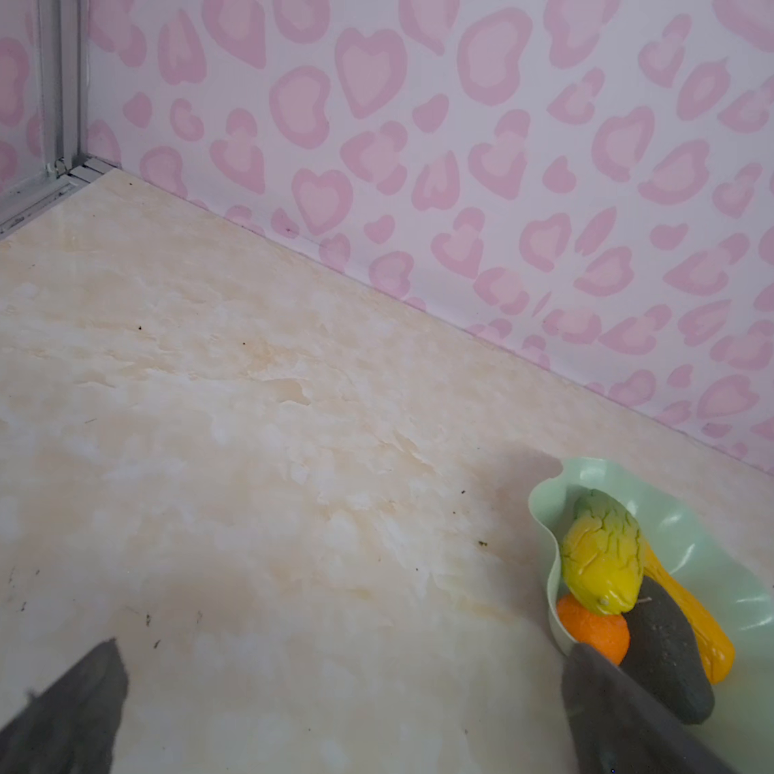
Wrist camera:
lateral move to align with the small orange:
17.6 centimeters right
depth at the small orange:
30.3 centimeters
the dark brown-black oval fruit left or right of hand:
right
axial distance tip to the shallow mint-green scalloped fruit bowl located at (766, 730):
11.8 centimeters
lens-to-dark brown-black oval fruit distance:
30.6 centimeters
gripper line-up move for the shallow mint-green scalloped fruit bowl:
28.7 centimeters right / 23.0 centimeters down
